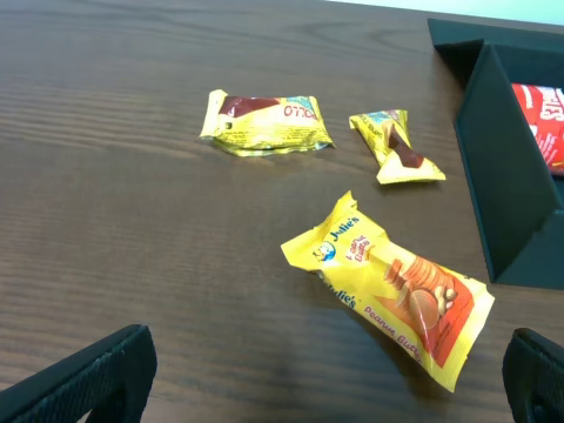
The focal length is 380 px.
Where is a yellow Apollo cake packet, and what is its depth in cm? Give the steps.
Pixel: (255, 125)
Edge pixels: (204, 120), (324, 130)
Size in the image = √((324 − 204)² + (130 − 120)²) = 120 px
Physical size ≈ 9.5 cm
Distance = focal length × physical size / size in the image = 380 × 9.5 / 120 = 30.1 cm
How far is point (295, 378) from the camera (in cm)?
20.6
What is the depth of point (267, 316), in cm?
22.8
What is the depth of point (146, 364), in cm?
9.2
